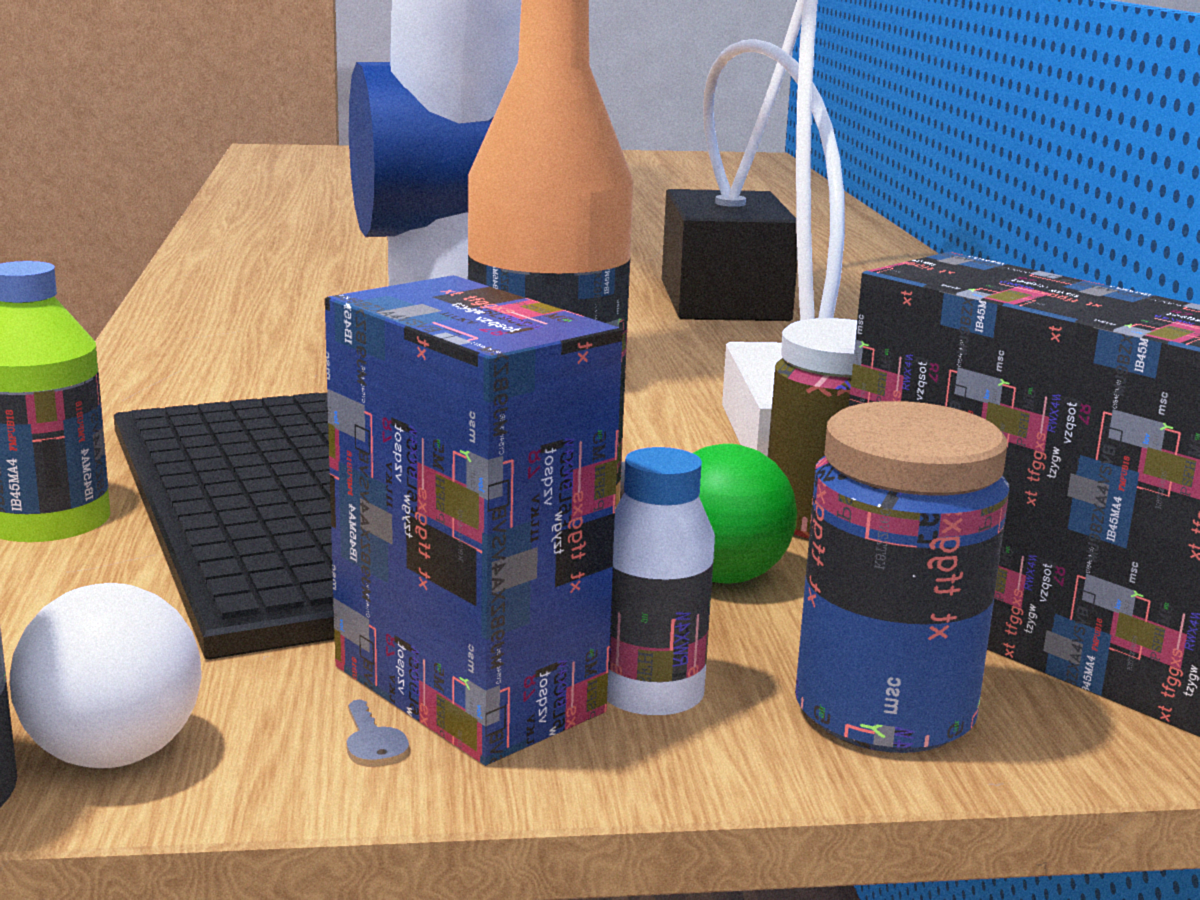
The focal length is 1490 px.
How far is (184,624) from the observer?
1.795 ft

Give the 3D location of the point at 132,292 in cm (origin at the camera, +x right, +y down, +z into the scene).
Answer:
(-37.4, -12.6, 119.1)

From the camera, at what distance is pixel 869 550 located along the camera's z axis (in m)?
0.55

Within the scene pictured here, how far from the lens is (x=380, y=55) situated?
2993 mm

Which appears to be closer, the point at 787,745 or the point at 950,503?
the point at 950,503

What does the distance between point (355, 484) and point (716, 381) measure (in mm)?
477

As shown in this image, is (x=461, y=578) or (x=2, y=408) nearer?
(x=461, y=578)

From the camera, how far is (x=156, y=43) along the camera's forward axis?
218.4 centimetres

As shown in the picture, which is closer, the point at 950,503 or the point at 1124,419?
the point at 950,503

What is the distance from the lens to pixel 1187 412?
56.9 cm

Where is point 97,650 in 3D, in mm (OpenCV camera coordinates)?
(-174, 69, 515)

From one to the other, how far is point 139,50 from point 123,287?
0.36m

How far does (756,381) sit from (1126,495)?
309 mm

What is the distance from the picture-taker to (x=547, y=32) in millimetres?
648

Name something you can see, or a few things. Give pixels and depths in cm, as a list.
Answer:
- keyboard [241, 515]: 73.0 cm
- box [473, 507]: 52.7 cm

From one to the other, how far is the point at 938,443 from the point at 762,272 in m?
0.63

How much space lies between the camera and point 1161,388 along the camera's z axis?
575 millimetres

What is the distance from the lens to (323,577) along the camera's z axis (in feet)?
2.19
